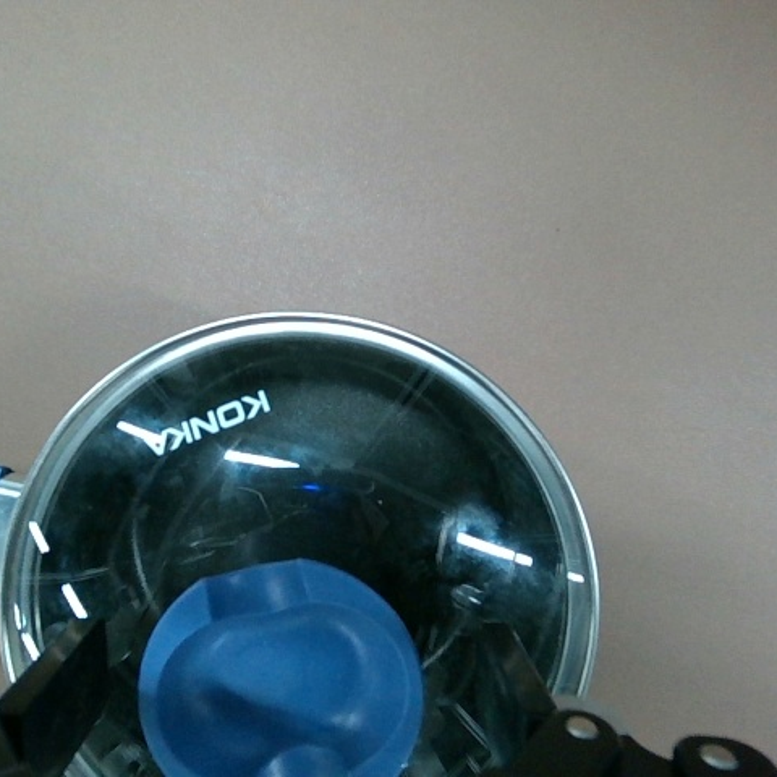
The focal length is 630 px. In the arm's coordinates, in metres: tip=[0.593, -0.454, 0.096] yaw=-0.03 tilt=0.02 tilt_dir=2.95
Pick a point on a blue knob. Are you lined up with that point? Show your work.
Blue knob: at (280, 672)
Going straight down, the gripper lands at: (294, 632)
Offset right in the image ≈ 0.000 m
Offset up in the image ≈ 0.007 m (measured in the arm's xy plane; from this camera angle, the point appears below the landing spot)
Image right, in the arm's axes = (cos(yaw), sin(yaw)) = (cos(-0.03), sin(-0.03)) = (1.000, -0.030)
Image up, in the arm's axes = (-sin(yaw), cos(yaw)) = (0.030, 1.000)
Move = offset right × image right + offset up × image up = 0.000 × (1.000, -0.030) + 0.007 × (0.030, 1.000) = (0.000, 0.007) m
Goal = tip + move = (0.593, -0.454) + (0.000, 0.007) = (0.593, -0.447) m
Length of the move = √(0.000² + 0.007²) = 0.007 m
Lined up (within 0.02 m)? 0.007 < 0.02, so yes
